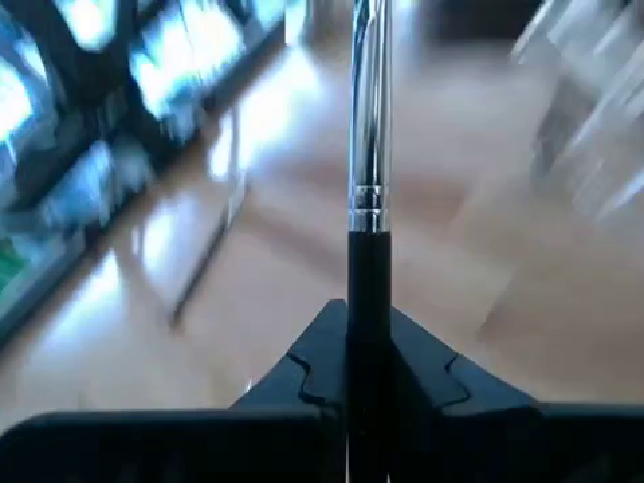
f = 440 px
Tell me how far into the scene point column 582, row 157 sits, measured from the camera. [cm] 21.5 cm
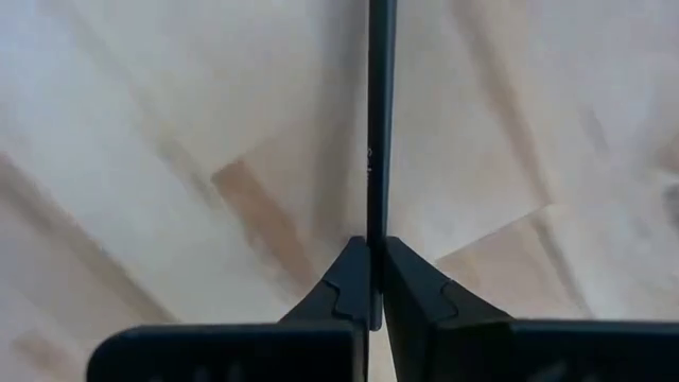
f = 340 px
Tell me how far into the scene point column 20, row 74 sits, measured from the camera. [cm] 8.7 cm
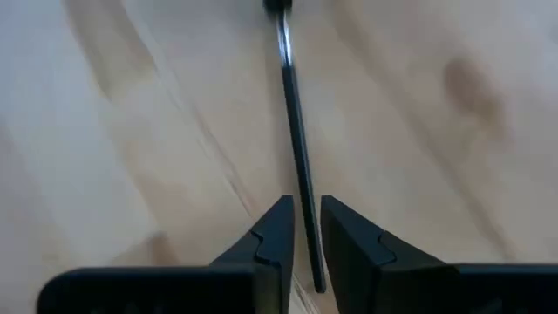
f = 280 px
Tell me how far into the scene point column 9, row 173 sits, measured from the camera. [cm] 13.6 cm
